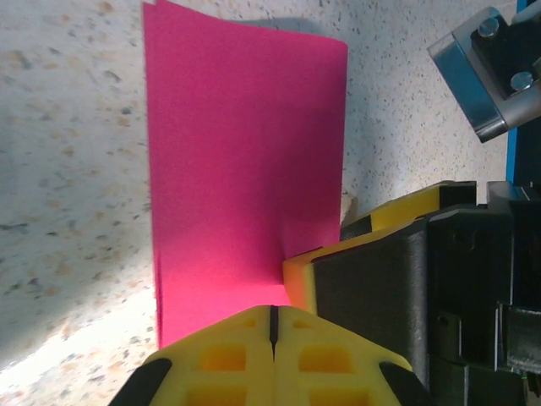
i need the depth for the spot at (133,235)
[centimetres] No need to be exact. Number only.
11
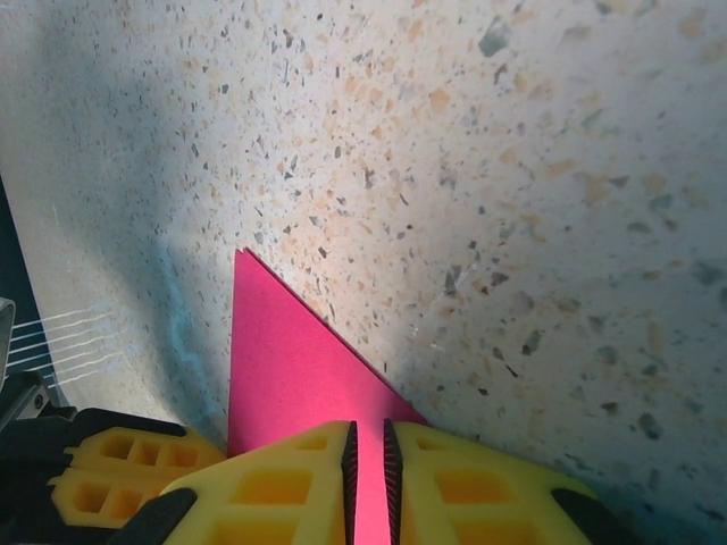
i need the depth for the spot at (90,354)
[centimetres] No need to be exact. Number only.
38
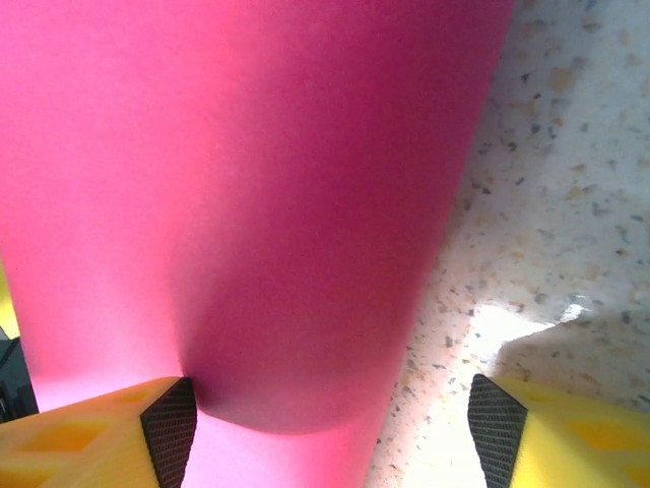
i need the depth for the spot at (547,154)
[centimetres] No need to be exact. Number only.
7
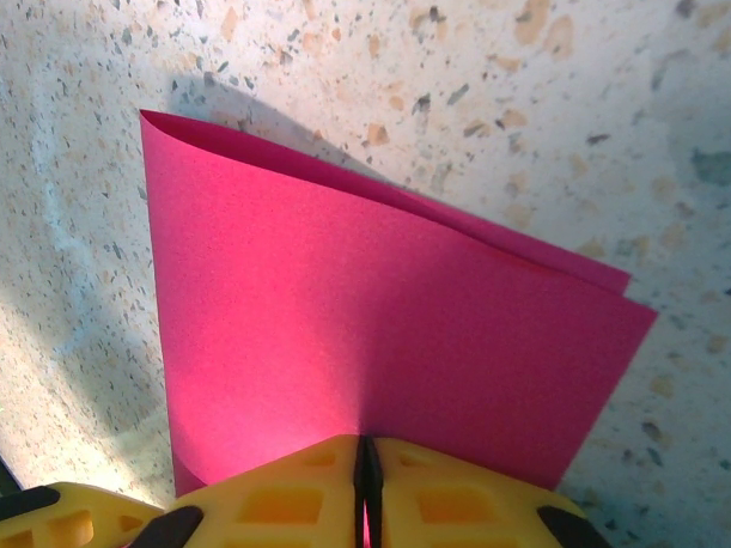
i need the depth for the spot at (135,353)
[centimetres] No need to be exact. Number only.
15
